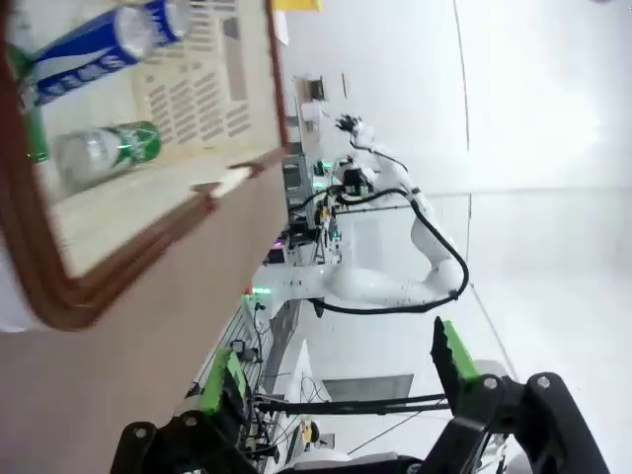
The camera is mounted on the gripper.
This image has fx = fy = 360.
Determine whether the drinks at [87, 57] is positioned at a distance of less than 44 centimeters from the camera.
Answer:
yes
